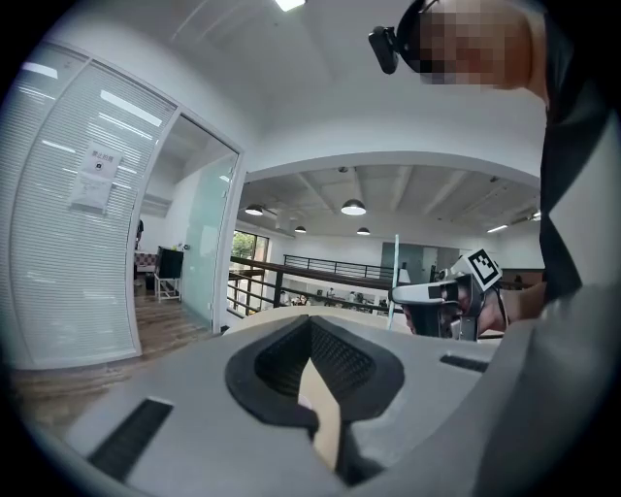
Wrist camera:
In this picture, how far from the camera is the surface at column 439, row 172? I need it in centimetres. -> 286.5cm or so.
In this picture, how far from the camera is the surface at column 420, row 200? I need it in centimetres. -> 444.1cm or so.
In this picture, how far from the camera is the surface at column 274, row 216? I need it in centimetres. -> 506.1cm or so.
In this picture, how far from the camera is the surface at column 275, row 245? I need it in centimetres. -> 686.5cm or so.
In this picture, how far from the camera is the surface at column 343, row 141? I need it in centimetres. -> 127.9cm or so.
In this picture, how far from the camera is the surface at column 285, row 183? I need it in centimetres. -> 441.5cm or so.
